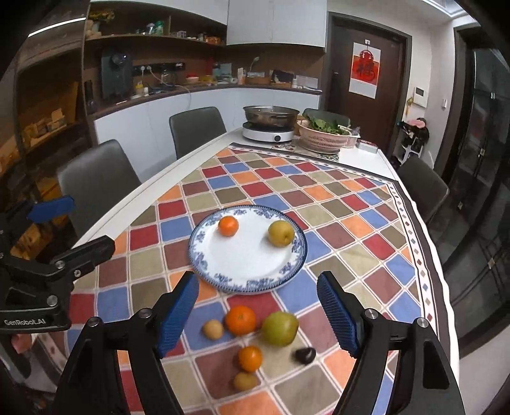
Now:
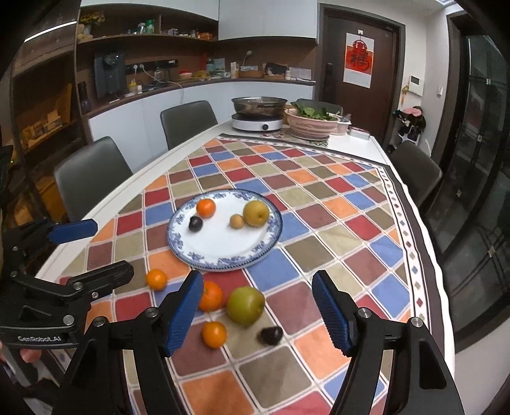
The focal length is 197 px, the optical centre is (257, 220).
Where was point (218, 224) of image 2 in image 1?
[242, 244]
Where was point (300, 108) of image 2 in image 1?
[312, 120]
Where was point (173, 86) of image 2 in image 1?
[181, 90]
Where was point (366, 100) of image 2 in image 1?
[371, 110]
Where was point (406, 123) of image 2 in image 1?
[410, 135]
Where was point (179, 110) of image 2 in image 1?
[188, 116]
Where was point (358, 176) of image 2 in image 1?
[371, 193]
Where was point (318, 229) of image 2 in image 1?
[339, 248]
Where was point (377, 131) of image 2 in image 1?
[382, 142]
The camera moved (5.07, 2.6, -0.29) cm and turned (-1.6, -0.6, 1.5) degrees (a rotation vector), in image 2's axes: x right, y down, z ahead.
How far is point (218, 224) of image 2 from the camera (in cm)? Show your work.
Same point in image 1: (242, 244)
Lens distortion: small
Corrected for the turn = (242, 244) rotated by (1.6, 0.6, -1.5) degrees = (245, 239)
Parallax in x = 245 - 218 = 27 px
Pixels from centre = 245 - 257 = -12 px
Depth = (focal length * move right - pixels from centre * move ahead) / parallax = (197 * 5.07 - (-12) * (-0.29)) / 27 = (998.79 - 3.48) / 27 = 995.31 / 27 = 36.9 cm
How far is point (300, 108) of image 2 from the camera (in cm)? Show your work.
Same point in image 1: (312, 120)
Lens distortion: too large to triangulate
Depth by eye ≈ 80.8 cm
